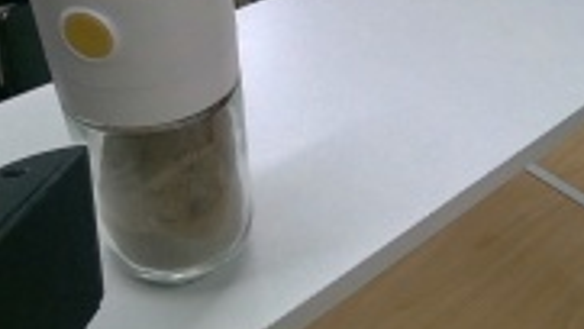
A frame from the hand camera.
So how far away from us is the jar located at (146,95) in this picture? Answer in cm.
21.1cm.
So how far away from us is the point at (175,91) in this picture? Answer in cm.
21.3cm.
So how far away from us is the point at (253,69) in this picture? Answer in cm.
39.5cm.
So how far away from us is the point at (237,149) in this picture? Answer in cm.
24.6cm.
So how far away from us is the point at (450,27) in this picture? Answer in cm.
42.7cm.
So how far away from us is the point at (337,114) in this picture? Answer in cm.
36.2cm.
